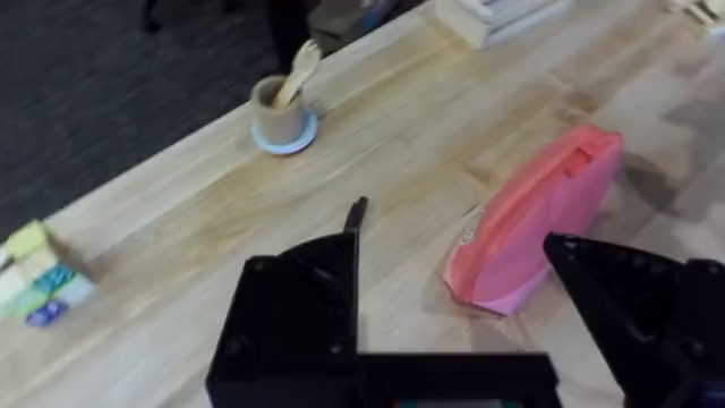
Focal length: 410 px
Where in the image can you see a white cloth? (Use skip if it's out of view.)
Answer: skip
